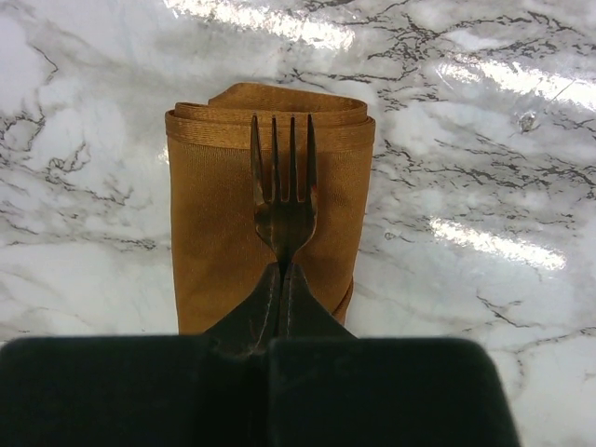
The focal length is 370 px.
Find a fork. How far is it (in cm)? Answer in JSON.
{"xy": [284, 219], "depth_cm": 13.5}
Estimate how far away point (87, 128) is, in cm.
17.9
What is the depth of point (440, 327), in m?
0.180
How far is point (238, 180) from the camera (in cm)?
14.4
